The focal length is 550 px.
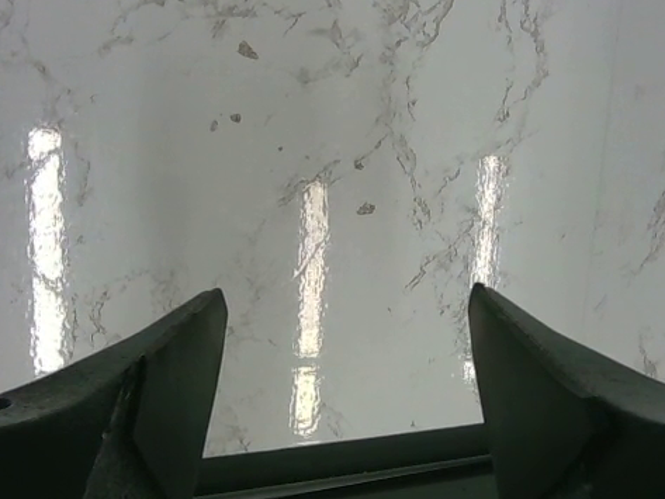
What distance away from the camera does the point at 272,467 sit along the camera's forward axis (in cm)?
32.0

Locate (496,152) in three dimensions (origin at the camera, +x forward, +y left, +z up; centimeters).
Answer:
(32.9, -10.0, 5.9)

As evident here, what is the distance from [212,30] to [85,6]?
0.06m

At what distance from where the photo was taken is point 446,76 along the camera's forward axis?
12.18 inches

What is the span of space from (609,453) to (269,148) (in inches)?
9.43

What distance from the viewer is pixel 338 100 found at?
0.29m

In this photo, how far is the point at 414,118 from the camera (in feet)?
1.01

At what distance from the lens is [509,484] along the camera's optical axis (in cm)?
11.4

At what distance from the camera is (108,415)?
0.263 feet

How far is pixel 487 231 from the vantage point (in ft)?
1.10

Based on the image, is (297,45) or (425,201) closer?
(297,45)

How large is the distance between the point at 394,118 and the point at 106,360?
0.24 meters

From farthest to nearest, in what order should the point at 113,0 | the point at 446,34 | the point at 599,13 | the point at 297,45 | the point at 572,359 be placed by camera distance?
1. the point at 599,13
2. the point at 446,34
3. the point at 297,45
4. the point at 113,0
5. the point at 572,359

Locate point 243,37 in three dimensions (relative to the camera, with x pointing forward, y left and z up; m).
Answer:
(0.271, 0.044, 0.105)

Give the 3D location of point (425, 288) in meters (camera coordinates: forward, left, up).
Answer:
(0.330, -0.056, -0.023)

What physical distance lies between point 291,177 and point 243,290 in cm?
6.5

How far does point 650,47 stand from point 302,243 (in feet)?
0.88

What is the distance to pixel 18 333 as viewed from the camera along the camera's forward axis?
26.3 cm

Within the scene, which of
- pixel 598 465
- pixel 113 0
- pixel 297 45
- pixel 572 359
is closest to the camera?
pixel 598 465

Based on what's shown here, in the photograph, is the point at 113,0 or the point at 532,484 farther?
the point at 113,0

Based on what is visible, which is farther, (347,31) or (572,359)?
(347,31)

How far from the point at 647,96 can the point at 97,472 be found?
0.40 m

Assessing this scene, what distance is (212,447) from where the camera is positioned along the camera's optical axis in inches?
11.98
